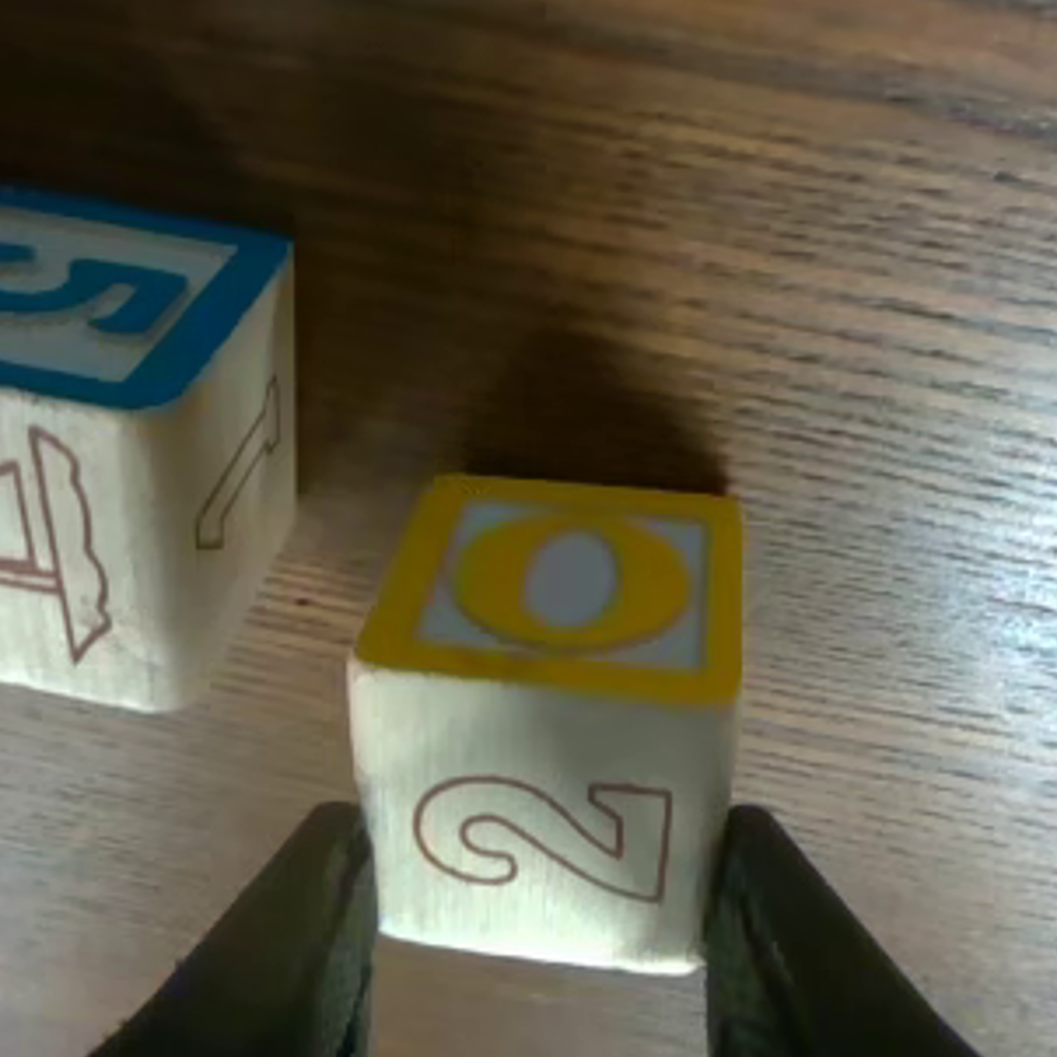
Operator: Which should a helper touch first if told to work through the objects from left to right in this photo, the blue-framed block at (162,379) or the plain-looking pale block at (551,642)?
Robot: The blue-framed block
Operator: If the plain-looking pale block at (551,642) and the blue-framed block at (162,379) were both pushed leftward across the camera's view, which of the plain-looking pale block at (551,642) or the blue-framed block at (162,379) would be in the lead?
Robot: The blue-framed block
